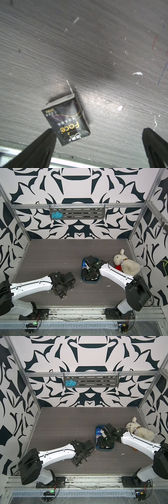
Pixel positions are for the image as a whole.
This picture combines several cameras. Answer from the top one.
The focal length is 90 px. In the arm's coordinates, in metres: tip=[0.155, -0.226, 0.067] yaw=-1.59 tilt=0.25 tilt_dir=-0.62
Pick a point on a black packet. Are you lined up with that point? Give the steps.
Black packet: pixel (66, 119)
Spot straight below the gripper: (91, 104)
Error right in the picture ~ -0.036 m
Error up in the picture ~ -0.005 m
Picture right, in the arm's axes = (cos(yaw), sin(yaw)) = (cos(-1.59), sin(-1.59)) = (-0.019, -1.000)
Picture up, in the arm's axes = (-sin(yaw), cos(yaw)) = (1.000, -0.019)
Move = error right * picture right + error up * picture up = -0.036 * (-0.019, -1.000) + (-0.005) * (1.000, -0.019) = (-0.004, 0.036) m
Goal = tip + move = (0.155, -0.226) + (-0.004, 0.036) = (0.151, -0.190) m
Length of the move = sqrt((-0.004)**2 + 0.036**2) = 0.036 m
Lined up (within 0.02 m)? 0.036 >= 0.02, so no
